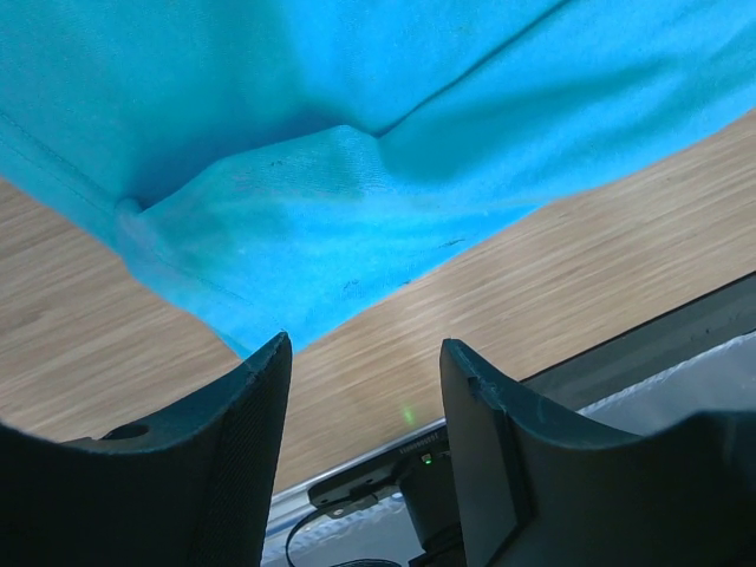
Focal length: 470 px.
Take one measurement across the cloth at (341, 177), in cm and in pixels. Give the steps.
Physical size ≈ 22.7 cm
Edges: (7, 177), (617, 177)
Size in the image = 617 − 7 = 610 px
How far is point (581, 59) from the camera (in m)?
0.17
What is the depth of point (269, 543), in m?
0.42
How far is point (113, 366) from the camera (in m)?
0.21
